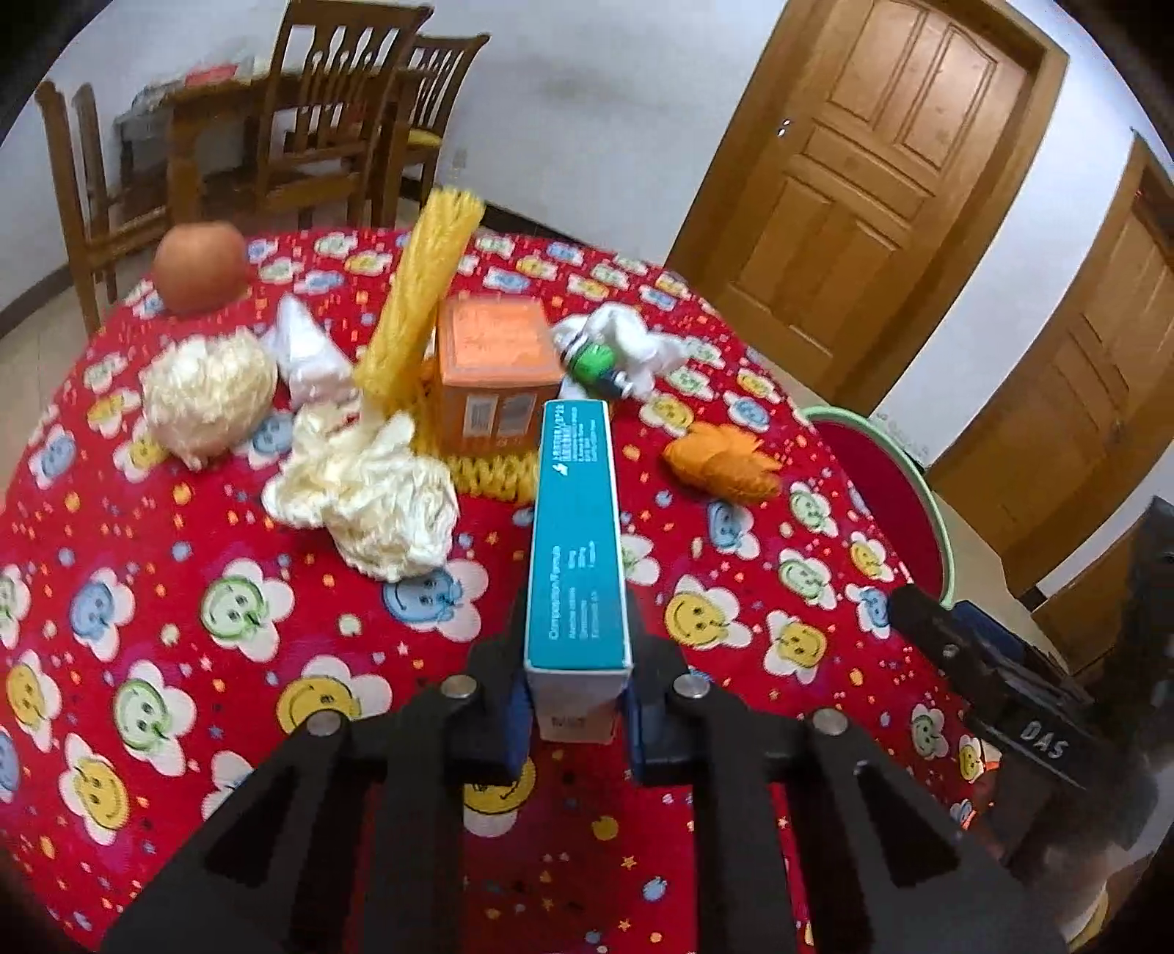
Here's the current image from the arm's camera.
Does the orange box measure less than 2.2cm from side to side?

No

Say how far the orange box at pixel (499, 365) is from the white plastic wrapper at pixel (210, 389). Answer in a sentence.

A straight line from the orange box at pixel (499, 365) to the white plastic wrapper at pixel (210, 389) would be 12.2cm long.

The long blue carton — how wide is it in reality? Tell me briefly.

The long blue carton is approximately 1.9cm in width.

